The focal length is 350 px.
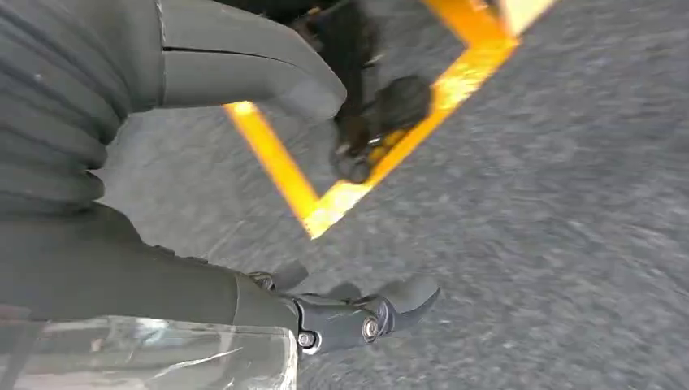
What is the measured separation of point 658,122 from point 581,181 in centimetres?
12.2

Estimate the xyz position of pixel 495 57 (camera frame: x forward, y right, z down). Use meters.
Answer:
(0.593, 0.255, -0.238)

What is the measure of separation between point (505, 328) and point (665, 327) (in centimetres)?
21.0

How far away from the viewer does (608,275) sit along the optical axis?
525 millimetres

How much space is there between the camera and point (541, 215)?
56.3 centimetres

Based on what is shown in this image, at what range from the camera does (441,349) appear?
0.62 m

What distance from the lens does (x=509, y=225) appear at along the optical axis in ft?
1.91

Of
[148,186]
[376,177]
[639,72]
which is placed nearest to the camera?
[639,72]

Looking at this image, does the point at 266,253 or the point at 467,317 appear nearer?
the point at 467,317

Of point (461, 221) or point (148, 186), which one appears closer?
point (461, 221)

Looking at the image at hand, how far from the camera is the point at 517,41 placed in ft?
1.88

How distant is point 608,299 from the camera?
52.4cm

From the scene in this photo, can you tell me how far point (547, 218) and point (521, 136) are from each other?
0.14 metres

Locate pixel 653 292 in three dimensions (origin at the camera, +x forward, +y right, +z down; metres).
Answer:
(0.503, 0.446, 0.138)

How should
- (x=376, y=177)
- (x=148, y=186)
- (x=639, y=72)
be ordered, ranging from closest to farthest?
(x=639, y=72), (x=376, y=177), (x=148, y=186)

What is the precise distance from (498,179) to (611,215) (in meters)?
0.17

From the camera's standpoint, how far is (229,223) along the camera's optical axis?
2.718 ft

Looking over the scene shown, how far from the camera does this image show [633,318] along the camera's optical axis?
0.51m

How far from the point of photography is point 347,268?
0.70 metres

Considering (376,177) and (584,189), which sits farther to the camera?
(376,177)

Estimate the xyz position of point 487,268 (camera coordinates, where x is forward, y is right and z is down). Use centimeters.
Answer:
(59.4, 24.2, 12.1)

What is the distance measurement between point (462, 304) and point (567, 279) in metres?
0.17

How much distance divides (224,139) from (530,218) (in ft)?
2.22
